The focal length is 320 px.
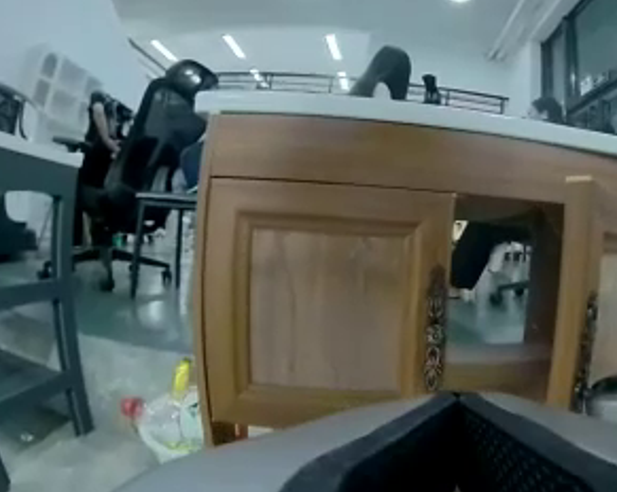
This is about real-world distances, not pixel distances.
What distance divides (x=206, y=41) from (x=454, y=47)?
16.230ft

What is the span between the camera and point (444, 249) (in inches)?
12.26

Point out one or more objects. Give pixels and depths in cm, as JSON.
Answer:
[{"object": "wooden cabinet", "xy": [331, 312], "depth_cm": 35.1}]

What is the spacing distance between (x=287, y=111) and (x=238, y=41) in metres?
6.976

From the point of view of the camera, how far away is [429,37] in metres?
5.408

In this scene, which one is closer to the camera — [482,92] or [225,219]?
[225,219]

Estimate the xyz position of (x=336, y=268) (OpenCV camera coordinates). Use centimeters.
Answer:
(2.8, 2.4, 34.8)

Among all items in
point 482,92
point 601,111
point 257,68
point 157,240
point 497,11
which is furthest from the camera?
point 257,68

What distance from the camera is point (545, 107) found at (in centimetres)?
118.7

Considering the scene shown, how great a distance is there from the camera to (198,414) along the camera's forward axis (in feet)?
1.719

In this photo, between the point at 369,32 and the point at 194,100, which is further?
the point at 369,32

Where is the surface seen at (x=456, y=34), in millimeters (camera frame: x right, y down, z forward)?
(2595, -4315, 5197)

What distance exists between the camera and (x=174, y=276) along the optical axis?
171.3cm

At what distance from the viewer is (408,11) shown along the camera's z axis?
5068 millimetres

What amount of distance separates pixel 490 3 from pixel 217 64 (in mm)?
5305

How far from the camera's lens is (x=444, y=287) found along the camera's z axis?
312 mm

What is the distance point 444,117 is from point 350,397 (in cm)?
32.8

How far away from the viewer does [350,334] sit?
1.136ft
